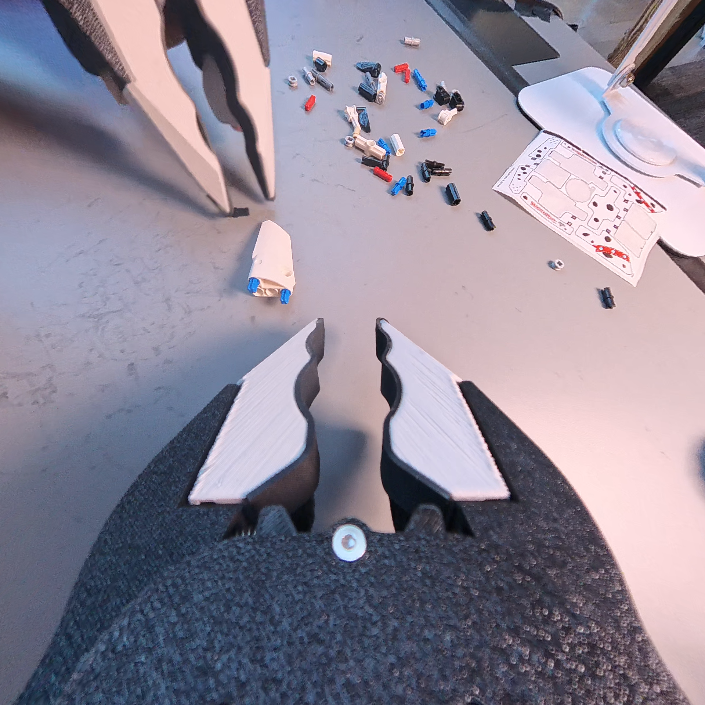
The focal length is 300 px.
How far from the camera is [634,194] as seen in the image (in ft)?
0.85

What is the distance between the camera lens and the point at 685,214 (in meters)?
0.27

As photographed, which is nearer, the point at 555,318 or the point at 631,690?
the point at 631,690

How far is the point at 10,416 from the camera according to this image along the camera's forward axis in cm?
13.5

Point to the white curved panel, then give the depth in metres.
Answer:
(271, 259), 0.171 metres

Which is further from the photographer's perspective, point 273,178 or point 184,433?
point 273,178

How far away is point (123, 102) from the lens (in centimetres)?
14.7

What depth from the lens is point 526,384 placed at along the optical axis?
7.27 inches

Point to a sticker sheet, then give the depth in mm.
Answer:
(584, 198), 251 mm

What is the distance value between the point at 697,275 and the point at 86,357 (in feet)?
1.44

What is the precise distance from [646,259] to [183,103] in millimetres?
341

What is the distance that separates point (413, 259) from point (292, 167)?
112mm

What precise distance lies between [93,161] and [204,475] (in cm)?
23.6

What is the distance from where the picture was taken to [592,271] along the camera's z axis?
0.23 meters

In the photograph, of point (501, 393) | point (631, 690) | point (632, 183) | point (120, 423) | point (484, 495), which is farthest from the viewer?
point (632, 183)

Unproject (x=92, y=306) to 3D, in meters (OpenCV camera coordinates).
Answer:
(-0.139, -0.025, 0.158)

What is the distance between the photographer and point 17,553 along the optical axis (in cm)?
11.9

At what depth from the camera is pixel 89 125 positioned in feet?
0.65

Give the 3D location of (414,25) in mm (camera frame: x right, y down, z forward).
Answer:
(65, -344, 311)
